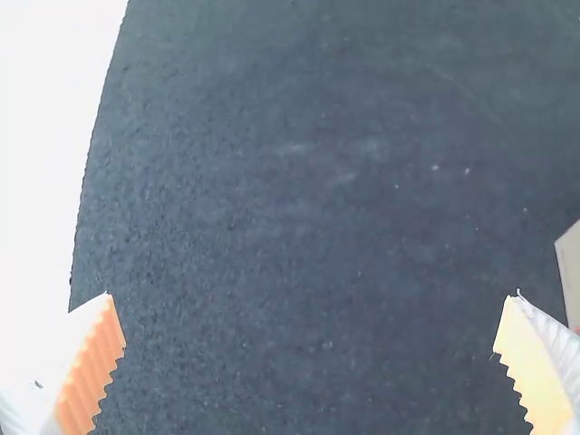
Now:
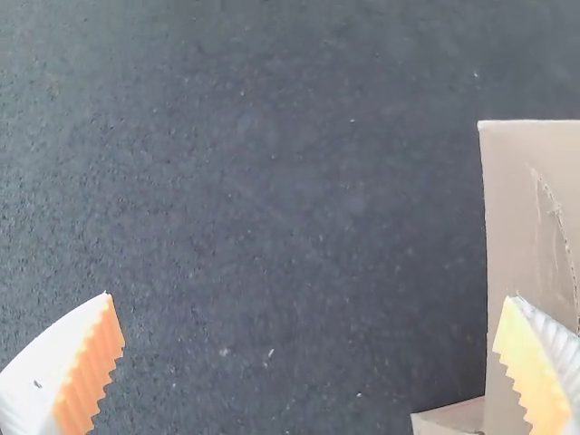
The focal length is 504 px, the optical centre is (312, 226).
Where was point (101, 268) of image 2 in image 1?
[343, 108]
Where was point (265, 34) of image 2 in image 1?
out of view
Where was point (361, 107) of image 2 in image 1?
[514, 45]
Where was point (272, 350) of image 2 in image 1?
[467, 171]
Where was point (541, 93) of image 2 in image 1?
out of view
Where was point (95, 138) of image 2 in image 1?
[336, 33]
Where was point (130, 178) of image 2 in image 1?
[366, 58]
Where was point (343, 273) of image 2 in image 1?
[511, 132]
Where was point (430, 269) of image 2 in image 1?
[563, 141]
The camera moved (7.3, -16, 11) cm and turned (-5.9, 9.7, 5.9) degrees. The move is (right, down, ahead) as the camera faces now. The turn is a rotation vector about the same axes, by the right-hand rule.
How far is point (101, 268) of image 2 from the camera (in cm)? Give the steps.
Same point in image 1: (343, 108)
Lens distortion: too large to triangulate
Estimated depth ≈ 27.5 cm
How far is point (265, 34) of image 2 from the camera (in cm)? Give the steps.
Same point in image 1: out of view, so can't triangulate
Estimated depth ≈ 32.8 cm
